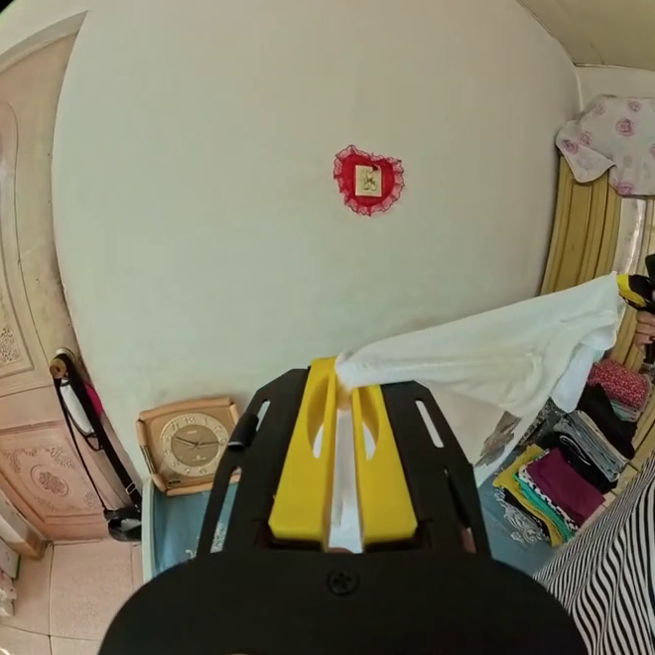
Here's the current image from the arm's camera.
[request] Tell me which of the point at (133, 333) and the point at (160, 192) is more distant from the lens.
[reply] The point at (133, 333) is deeper.
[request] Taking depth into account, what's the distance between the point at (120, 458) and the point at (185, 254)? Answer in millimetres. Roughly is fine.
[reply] roughly 914 millimetres
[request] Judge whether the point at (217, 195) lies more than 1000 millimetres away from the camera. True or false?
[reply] false
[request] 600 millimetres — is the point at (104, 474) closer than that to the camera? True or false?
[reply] false
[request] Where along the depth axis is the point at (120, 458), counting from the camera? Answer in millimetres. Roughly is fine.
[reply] Depth: 926 millimetres.
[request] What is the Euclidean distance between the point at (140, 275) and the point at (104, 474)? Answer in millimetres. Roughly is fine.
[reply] It comes to 842 millimetres.
